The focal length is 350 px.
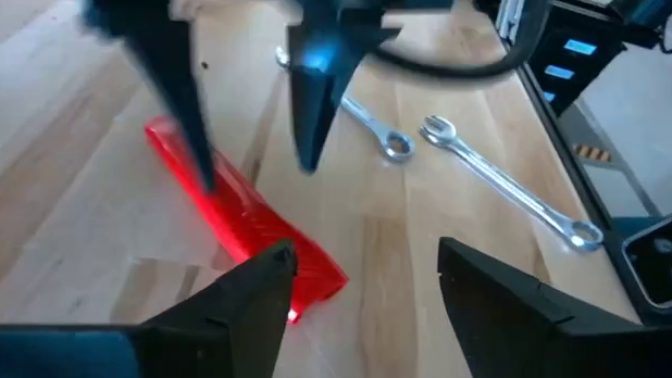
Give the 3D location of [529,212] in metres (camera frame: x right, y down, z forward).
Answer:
(0.130, 0.016, 0.236)

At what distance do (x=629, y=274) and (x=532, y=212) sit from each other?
0.06m

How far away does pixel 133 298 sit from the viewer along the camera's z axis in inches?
5.77

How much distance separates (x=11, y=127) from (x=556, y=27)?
601 millimetres

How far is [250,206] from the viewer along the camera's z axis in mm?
169

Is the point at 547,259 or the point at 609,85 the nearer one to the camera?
the point at 547,259

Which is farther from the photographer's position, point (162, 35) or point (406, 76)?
point (406, 76)

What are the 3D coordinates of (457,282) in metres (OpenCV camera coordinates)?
(0.032, 0.024, 0.091)

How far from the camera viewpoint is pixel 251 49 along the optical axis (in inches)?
11.12

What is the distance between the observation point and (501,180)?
0.24 m

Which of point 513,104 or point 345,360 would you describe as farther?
point 513,104

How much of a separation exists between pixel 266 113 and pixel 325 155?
5.1cm

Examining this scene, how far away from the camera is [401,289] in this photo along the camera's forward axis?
17.8 cm

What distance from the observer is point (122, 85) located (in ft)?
0.73

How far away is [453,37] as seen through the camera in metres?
0.39

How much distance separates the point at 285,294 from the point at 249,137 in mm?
147

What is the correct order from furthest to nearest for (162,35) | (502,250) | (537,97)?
(537,97), (502,250), (162,35)

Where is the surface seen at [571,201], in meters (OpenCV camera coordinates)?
(0.171, 0.009, 0.252)

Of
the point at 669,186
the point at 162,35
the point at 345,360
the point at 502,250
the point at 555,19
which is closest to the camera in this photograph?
the point at 162,35

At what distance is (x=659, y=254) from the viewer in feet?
0.64

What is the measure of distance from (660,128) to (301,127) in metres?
2.70

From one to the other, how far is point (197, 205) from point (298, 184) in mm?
58

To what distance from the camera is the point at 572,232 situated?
223mm
